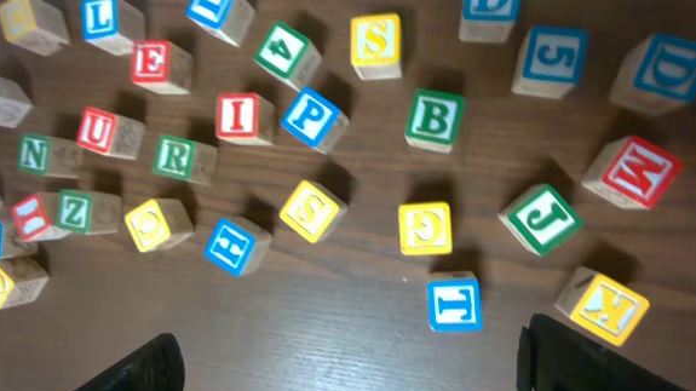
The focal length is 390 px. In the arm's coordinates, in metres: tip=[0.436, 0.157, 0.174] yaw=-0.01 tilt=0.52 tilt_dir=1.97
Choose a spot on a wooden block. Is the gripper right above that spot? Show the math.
Wooden block: pixel (603, 306)
Spot straight below the gripper: (401, 278)
Error right in the image ≈ 0.113 m
Error up in the image ≈ -0.009 m
Image right, in the arm's axes = (cos(yaw), sin(yaw)) = (cos(-0.01), sin(-0.01)) = (1.000, -0.010)
Image up, in the arm's axes = (-sin(yaw), cos(yaw)) = (0.010, 1.000)
Move = error right · image right + error up · image up = 0.113 · (1.000, -0.010) + (-0.009) · (0.010, 1.000) = (0.113, -0.010) m
Target = tip + move = (0.436, 0.157) + (0.113, -0.010) = (0.549, 0.147) m
Length of the move = √(0.113² + (-0.010)²) = 0.113 m
Lined up (within 0.02 m)? 0.113 ≥ 0.02, so no
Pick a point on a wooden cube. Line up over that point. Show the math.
Wooden cube: pixel (33, 19)
Spot straight below the gripper: (401, 278)
Error right in the image ≈ -0.277 m
Error up in the image ≈ 0.193 m
Image right, in the arm's axes = (cos(yaw), sin(yaw)) = (cos(-0.01), sin(-0.01)) = (1.000, -0.010)
Image up, in the arm's axes = (-sin(yaw), cos(yaw)) = (0.010, 1.000)
Move = error right · image right + error up · image up = -0.277 · (1.000, -0.010) + 0.193 · (0.010, 1.000) = (-0.275, 0.196) m
Target = tip + move = (0.436, 0.157) + (-0.275, 0.196) = (0.161, 0.353) m
Length of the move = √((-0.275)² + 0.196²) = 0.338 m
Lined up already (within 0.02 m)? 0.338 ≥ 0.02, so no
